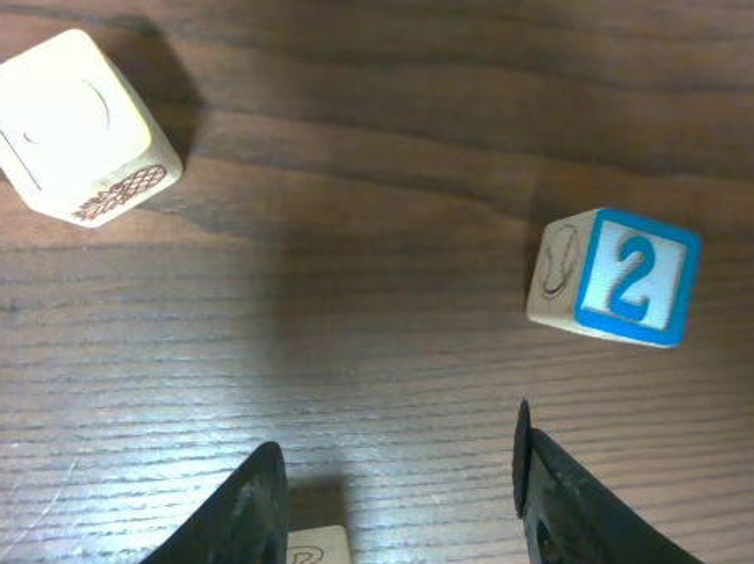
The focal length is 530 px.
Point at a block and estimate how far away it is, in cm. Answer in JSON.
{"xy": [56, 111], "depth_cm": 11.1}
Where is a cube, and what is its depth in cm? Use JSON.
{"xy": [318, 546], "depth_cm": 14.1}
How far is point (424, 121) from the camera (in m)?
0.15
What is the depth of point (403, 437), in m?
0.15
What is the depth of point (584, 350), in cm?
16.0
